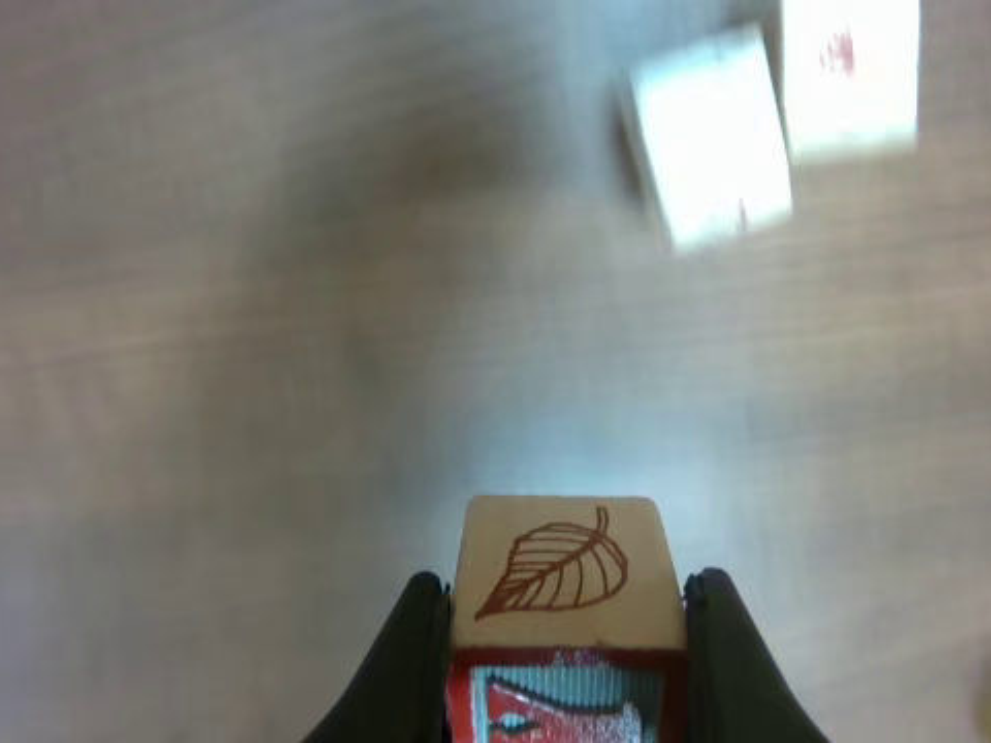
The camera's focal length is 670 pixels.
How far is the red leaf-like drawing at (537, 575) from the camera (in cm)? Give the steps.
Real size ~ 1.9 cm
Endpoints: (492, 591), (617, 548)
Size in the image = sqrt((617 - 492)**2 + (591 - 548)**2) = 132 px
Depth = focal length * real size / size in the image = 670 * 1.9 / 132 = 9.6 cm
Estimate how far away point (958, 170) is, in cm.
18.0
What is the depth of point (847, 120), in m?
0.144
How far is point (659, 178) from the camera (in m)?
0.147
